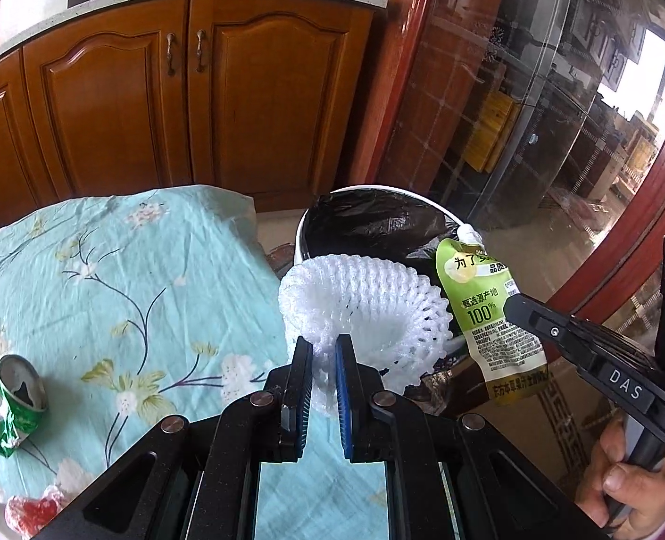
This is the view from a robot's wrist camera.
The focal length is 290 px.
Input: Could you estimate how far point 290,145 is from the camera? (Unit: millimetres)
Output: around 788 millimetres
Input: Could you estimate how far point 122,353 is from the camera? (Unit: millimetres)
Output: around 178 millimetres
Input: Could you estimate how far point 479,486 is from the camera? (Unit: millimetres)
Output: around 44 millimetres
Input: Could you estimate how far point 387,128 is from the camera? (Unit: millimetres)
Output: around 697 millimetres
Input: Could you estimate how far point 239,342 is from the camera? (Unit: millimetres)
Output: around 208 millimetres
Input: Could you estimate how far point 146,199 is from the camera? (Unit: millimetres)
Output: around 302 millimetres
